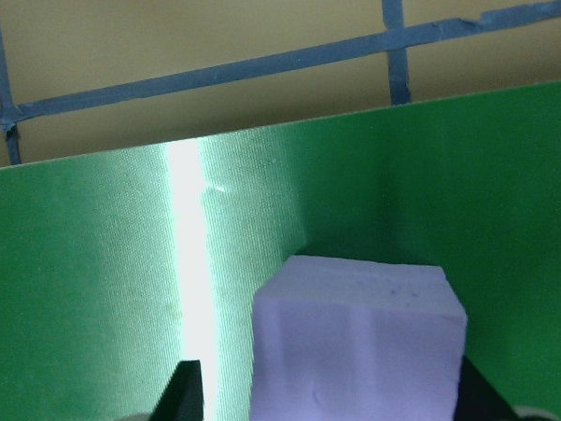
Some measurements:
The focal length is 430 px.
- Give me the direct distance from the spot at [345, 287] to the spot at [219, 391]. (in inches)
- 3.5 in
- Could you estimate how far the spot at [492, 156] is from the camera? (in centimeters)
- 15.8 cm
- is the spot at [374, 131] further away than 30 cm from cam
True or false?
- false
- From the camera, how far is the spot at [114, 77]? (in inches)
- 10.3 in
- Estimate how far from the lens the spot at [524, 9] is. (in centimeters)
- 20.8 cm
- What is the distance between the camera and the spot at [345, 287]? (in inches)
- 5.7 in
